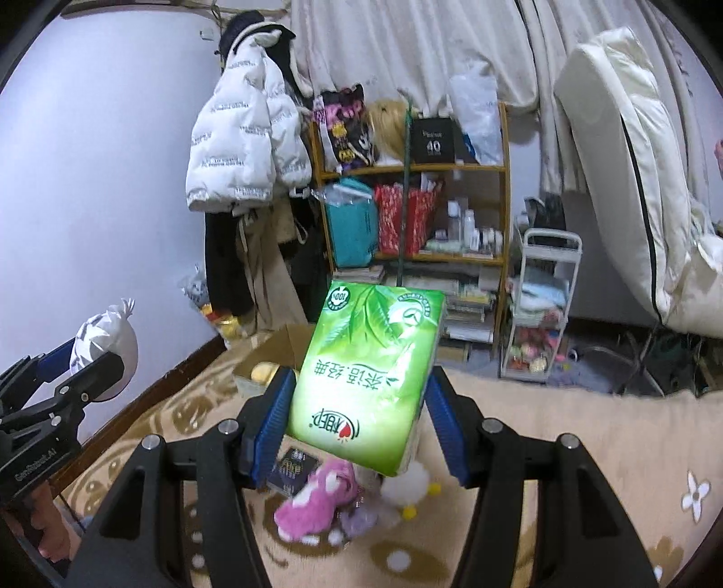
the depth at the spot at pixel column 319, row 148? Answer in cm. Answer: 92.4 cm
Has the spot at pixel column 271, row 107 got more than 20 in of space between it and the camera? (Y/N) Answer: Y
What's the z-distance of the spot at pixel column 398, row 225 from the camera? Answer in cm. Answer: 95.6 cm
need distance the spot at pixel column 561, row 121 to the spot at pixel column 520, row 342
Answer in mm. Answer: 877 mm
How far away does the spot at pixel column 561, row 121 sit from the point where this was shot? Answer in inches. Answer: 25.9 in
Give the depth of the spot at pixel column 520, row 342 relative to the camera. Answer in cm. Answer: 96.1 cm
